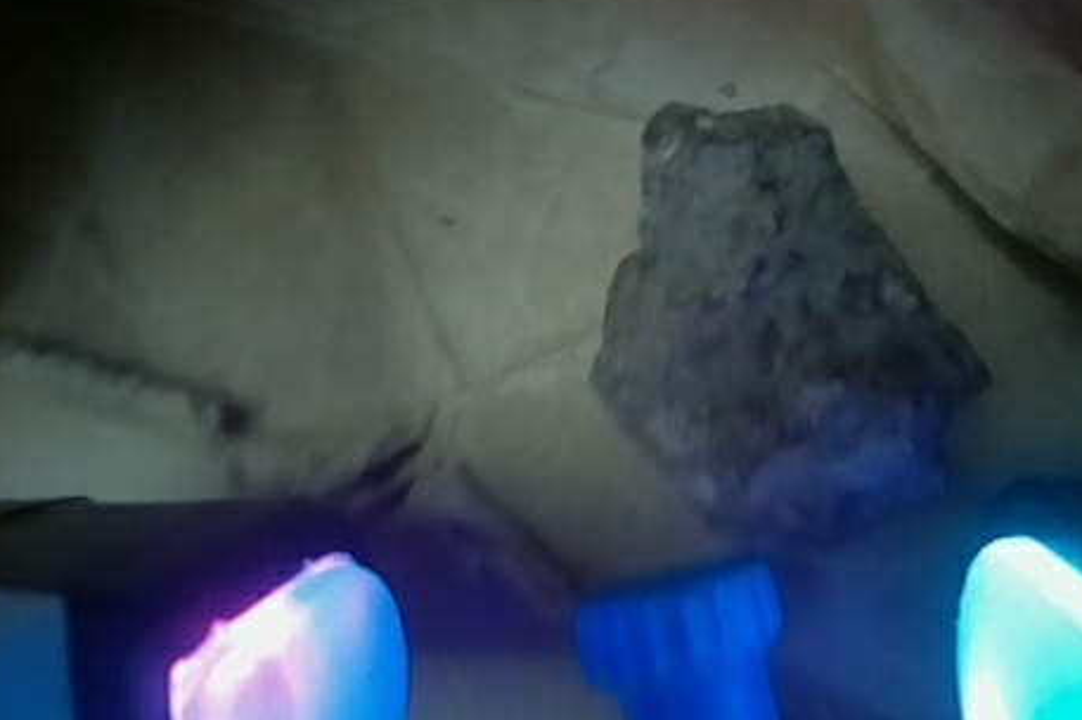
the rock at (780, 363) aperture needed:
1.1 inches
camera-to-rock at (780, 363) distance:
2.6 inches
